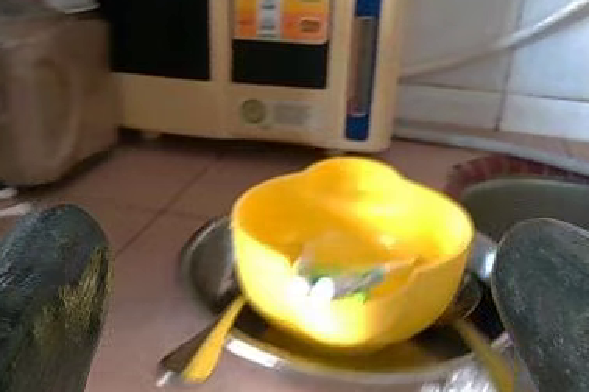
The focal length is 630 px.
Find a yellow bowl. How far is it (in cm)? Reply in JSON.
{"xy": [346, 213], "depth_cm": 33.9}
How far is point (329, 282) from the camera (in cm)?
23.9
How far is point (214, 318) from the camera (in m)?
0.266
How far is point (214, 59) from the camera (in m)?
0.455
